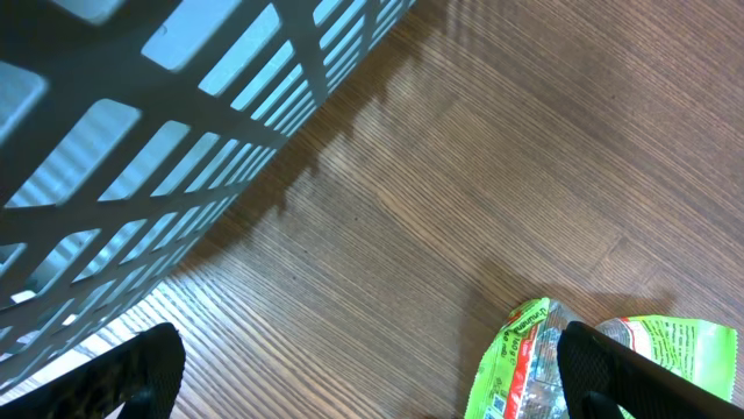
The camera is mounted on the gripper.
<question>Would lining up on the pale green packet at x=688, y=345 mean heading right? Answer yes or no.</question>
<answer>Yes.</answer>
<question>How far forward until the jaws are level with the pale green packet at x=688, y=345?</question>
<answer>127 millimetres.</answer>
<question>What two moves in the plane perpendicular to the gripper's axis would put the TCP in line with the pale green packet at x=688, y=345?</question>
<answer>Right 225 millimetres / down 131 millimetres.</answer>
